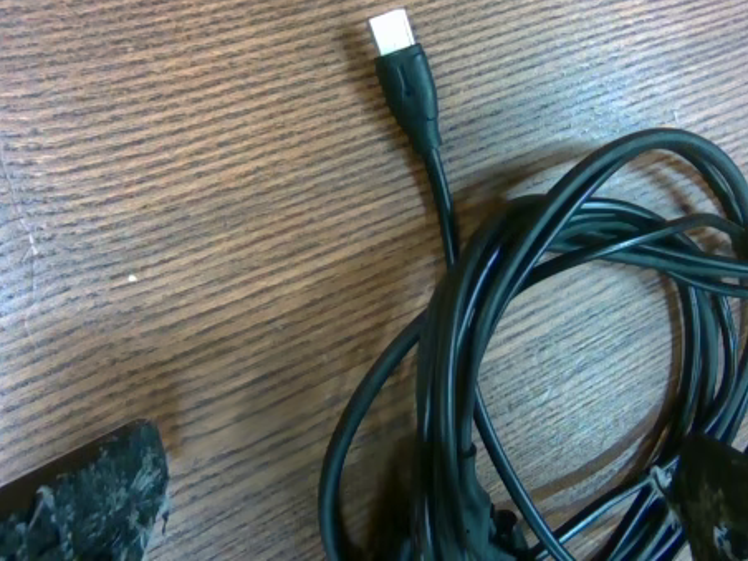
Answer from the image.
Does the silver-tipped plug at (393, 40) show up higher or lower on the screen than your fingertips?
higher

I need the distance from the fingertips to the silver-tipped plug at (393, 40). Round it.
about 8 cm

